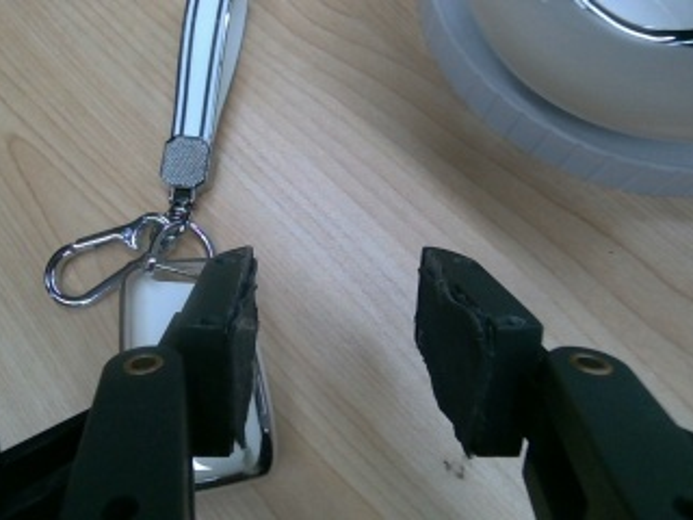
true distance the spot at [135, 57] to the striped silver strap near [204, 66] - 0.04 meters
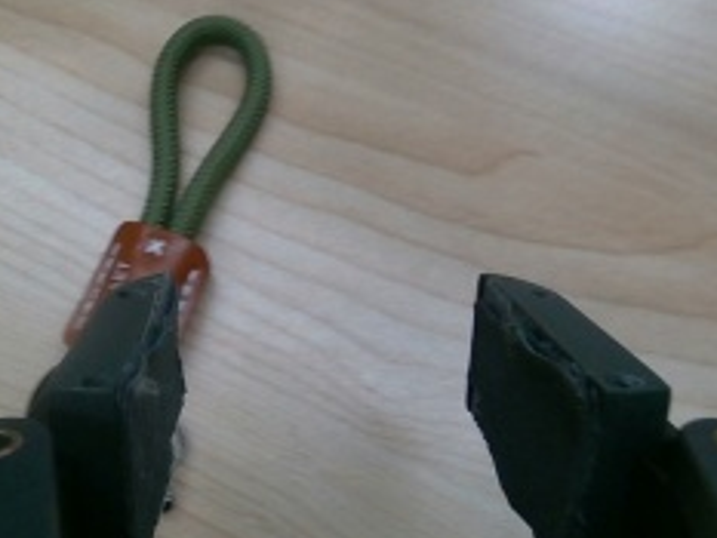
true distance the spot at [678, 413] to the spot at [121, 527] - 0.13 meters
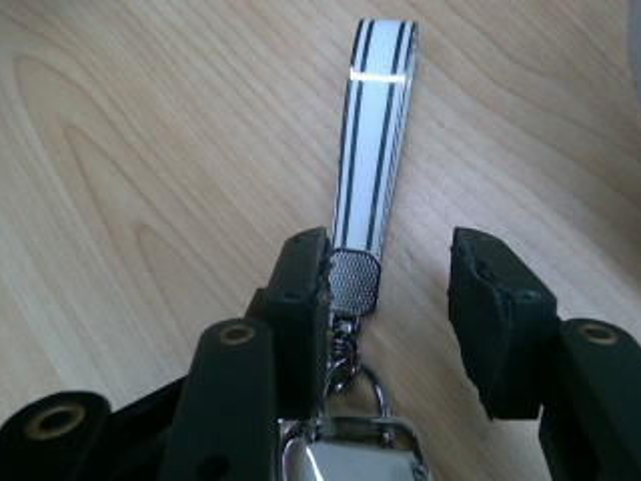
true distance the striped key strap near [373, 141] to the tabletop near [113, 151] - 0.09 meters
